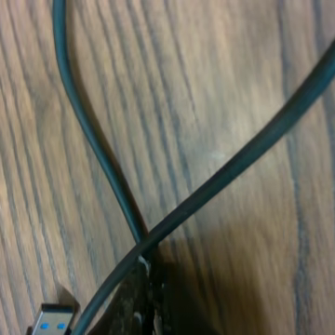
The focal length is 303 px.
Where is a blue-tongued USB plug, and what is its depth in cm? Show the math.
Position in the image: (52, 319)
Edges: (36, 319), (72, 319)
Apparent size = 72 - 36 = 36 px
Real size: about 1.5 cm
Depth = focal length * real size / apparent size = 303 * 1.5 / 36 = 12.6 cm
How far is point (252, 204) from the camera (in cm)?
8.7
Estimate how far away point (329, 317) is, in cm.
8.2
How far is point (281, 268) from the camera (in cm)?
8.5
